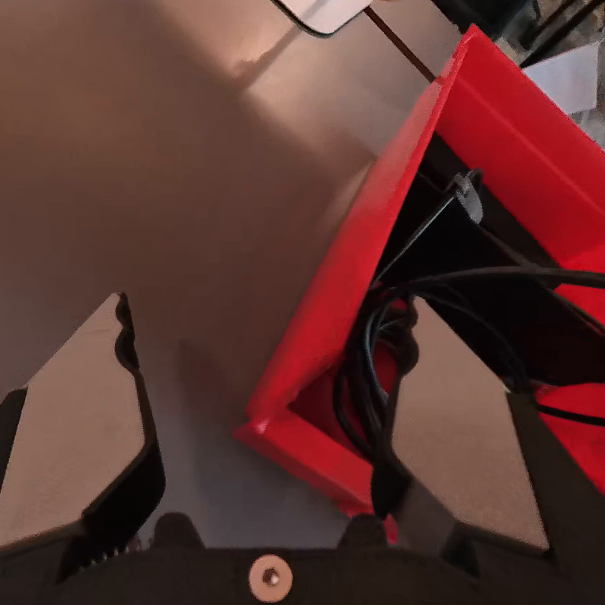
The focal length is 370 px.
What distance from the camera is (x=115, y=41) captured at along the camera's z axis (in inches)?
9.72

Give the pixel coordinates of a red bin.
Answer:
[357,265]

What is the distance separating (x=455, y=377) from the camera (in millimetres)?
94

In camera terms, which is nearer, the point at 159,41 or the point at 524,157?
the point at 159,41

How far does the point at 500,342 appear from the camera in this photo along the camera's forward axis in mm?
246

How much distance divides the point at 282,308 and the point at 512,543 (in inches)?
7.09

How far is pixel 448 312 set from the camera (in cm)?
25.0

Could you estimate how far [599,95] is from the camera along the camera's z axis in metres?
3.906

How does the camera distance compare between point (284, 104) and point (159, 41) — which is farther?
point (284, 104)

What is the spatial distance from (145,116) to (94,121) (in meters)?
0.032

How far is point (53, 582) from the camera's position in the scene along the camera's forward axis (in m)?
0.047

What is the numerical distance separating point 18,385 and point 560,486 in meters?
0.184

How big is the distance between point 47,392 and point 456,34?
0.659 meters

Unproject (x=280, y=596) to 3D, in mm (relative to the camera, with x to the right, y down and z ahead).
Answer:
(-3, 41, 49)

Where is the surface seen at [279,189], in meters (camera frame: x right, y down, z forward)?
(-0.018, -0.079, 0.269)

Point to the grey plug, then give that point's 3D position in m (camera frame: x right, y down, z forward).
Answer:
(467, 198), at (0.084, -0.053, 0.206)

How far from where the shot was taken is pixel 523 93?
0.929 ft

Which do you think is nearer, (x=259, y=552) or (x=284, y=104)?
(x=259, y=552)

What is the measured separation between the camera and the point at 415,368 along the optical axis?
0.095 meters
